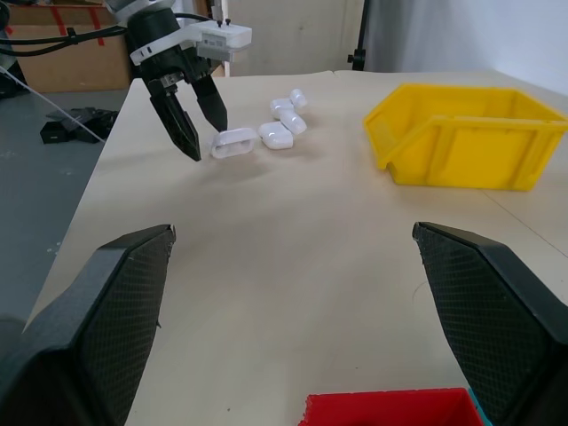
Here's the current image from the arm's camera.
> Is it the spot at pixel [376, 177] or the spot at pixel [116, 256] that's farther from the camera?
spot at pixel [376, 177]
> The spot at pixel [391, 154] and the spot at pixel [513, 363]: which one is nearer to the camera?
spot at pixel [513, 363]
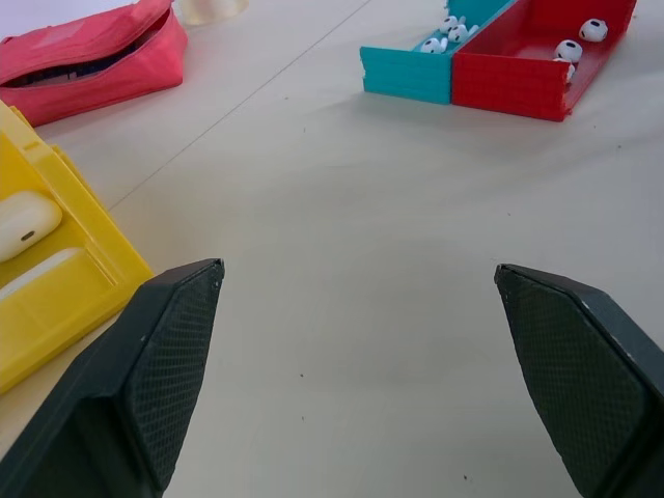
> Is it the spot at pixel [617, 461] or the spot at pixel [26, 305] that's farther from the camera?
spot at pixel [26, 305]
> The spot at pixel [127, 288] and the spot at pixel [543, 114]: which one is nearer to the camera?
spot at pixel [127, 288]
